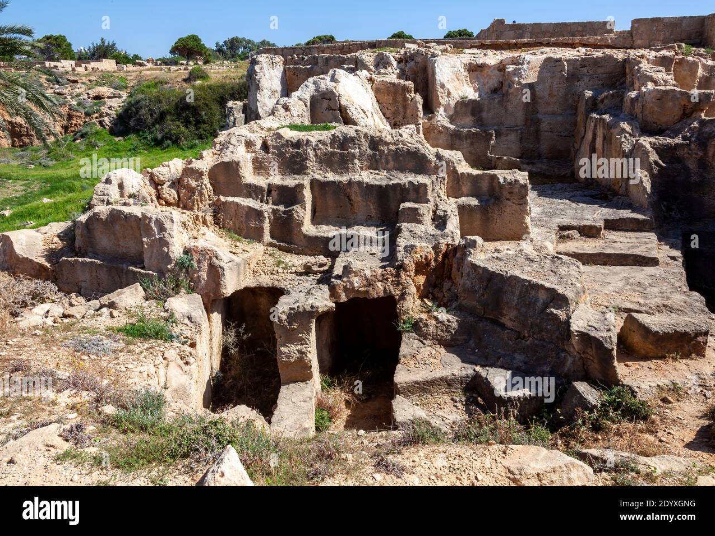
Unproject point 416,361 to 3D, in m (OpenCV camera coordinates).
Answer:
(0.75, 1.19, 7.03)

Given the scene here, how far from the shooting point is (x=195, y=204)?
9.08 meters

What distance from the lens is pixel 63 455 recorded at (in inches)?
169

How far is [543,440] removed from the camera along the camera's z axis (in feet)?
18.4

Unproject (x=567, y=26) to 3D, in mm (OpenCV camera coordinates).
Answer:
(7630, -8760, 20137)

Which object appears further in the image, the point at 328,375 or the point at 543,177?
the point at 543,177

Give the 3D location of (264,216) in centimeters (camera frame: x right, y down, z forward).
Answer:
(-147, -82, 880)

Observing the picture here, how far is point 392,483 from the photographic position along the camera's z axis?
171 inches

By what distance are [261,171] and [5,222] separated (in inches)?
267

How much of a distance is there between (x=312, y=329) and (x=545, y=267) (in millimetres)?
3186

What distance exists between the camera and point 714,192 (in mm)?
10702

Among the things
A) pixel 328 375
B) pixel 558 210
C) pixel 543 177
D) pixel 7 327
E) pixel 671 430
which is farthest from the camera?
pixel 543 177

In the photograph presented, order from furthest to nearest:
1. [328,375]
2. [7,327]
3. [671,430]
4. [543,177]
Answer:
[543,177] > [328,375] > [7,327] > [671,430]

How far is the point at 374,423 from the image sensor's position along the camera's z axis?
290 inches

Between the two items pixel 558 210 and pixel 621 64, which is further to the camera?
pixel 621 64

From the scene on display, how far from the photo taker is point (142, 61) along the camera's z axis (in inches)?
1488

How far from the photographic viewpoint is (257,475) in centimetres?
437

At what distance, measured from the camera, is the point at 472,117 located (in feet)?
48.6

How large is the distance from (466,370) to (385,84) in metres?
8.99

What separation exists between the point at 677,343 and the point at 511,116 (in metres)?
9.41

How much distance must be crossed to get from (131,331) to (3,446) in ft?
8.45

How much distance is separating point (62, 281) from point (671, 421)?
851 centimetres

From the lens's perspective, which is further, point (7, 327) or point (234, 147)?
point (234, 147)
